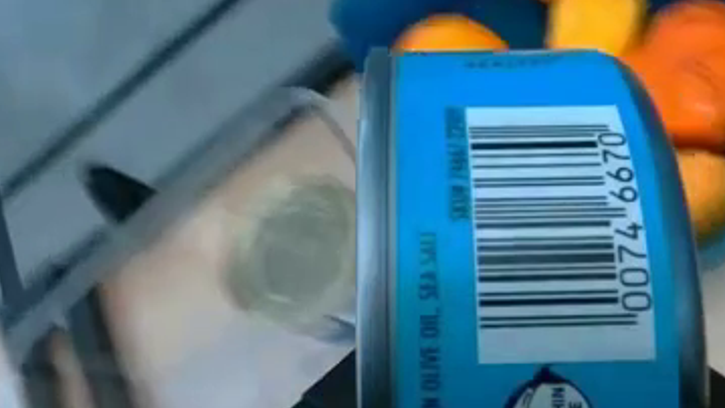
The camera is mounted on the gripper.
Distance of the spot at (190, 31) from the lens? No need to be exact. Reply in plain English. The distance between the lens and the spot at (190, 31) is 1.8 m.
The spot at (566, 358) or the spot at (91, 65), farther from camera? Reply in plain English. Depth comparison of the spot at (566, 358) and the spot at (91, 65): the farther is the spot at (91, 65).
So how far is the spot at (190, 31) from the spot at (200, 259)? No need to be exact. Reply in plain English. From the spot at (190, 31) to the spot at (200, 259) it is 1.5 m.
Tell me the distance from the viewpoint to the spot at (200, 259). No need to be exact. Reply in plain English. The camera's distance to the spot at (200, 259) comes out to 0.4 m.
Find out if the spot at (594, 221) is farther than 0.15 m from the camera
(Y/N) N
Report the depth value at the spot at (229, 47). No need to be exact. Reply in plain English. The distance from the camera to the spot at (229, 47) is 1.7 m.
